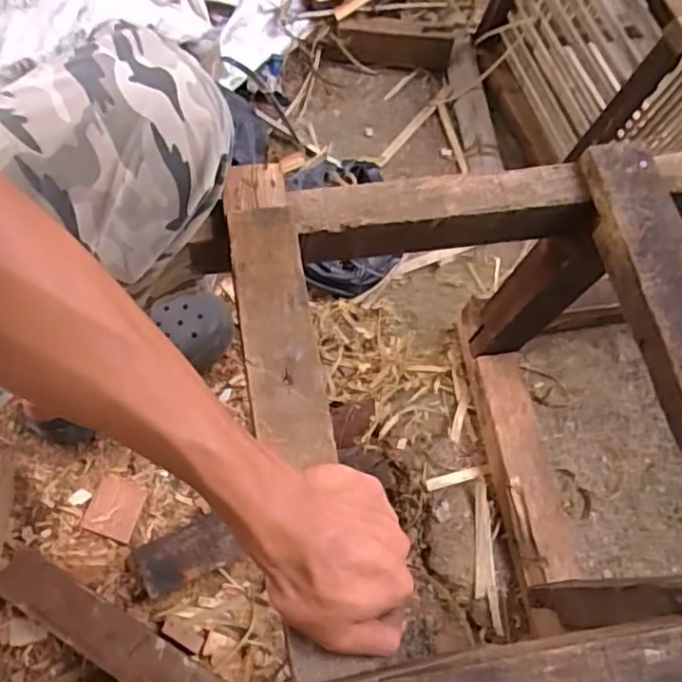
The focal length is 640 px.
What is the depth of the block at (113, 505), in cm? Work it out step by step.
Edge pixels: (128, 478), (104, 538)
Physical span ≈ 7.6 cm
Span in pixels = √((128 - 104)² + (538 - 478)²) = 65 px
Distance = focal length × physical span / span in pixels = 640 × 7.6 / 65 = 74.8 cm
